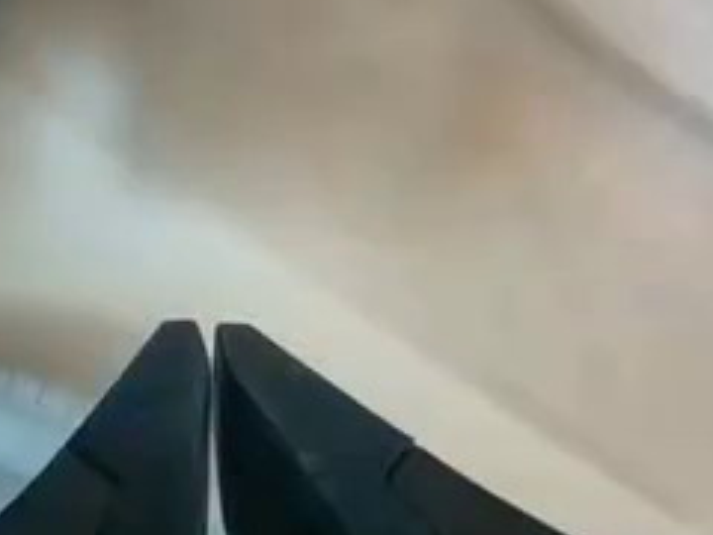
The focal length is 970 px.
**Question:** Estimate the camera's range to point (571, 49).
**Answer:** 14.7 centimetres

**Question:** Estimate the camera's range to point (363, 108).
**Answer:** 14.7 centimetres

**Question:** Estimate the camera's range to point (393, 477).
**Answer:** 7.2 centimetres

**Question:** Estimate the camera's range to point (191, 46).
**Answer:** 14.0 centimetres

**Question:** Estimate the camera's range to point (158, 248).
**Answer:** 15.1 centimetres

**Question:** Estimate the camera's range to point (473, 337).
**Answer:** 16.4 centimetres

